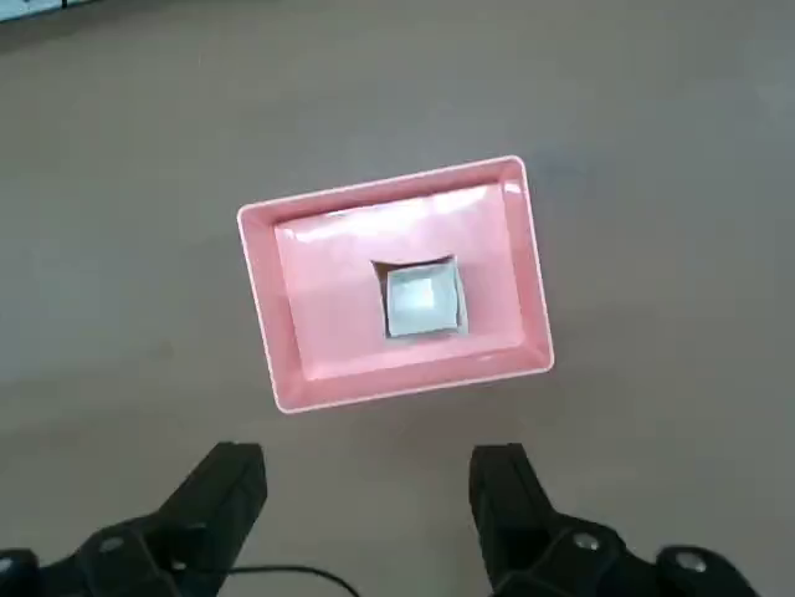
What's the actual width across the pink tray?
Approximately 32.1 cm.
